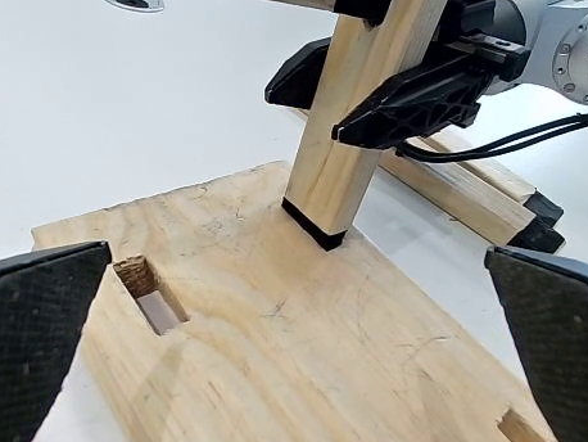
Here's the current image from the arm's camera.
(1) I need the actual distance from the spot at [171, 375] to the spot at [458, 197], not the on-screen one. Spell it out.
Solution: Twenty-three centimetres.
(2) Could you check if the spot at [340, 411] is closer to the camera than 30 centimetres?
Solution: Yep.
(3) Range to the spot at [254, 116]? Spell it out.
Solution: Thirty-one centimetres.
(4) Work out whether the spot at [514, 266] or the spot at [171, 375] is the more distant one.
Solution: The spot at [171, 375].
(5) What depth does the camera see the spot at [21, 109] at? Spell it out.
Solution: Twenty-four centimetres.
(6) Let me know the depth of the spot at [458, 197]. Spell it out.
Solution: Twenty-eight centimetres.
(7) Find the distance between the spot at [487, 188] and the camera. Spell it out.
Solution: Twenty-nine centimetres.
